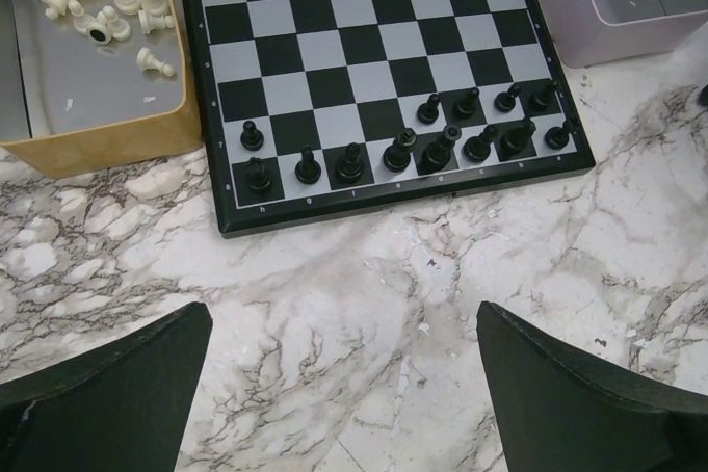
How much distance separates the camera from the black pawn located at 477,148? In inches, please. Number only.
12.6
How far are the gripper fingertips from the board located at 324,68? In inches, please. Number only.
9.5
Check: the black pawn located at 477,148 lies to the left of the end effector? (Y/N)
N
